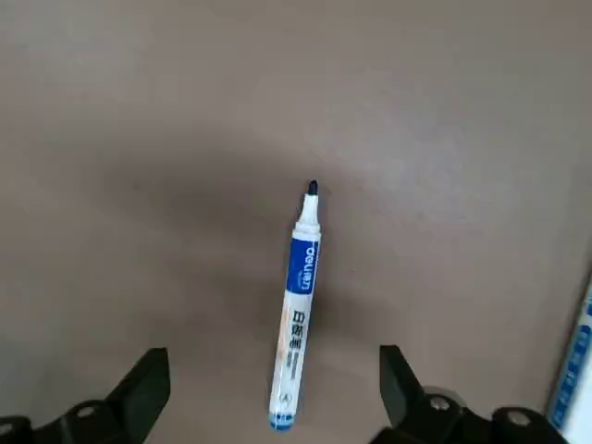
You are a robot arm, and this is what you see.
The marker at (296, 314) has a depth from the camera of 18.8 centimeters.
Getting the TCP in line with the marker at (296, 314) takes 0.8 centimeters right and 0.4 centimeters up.
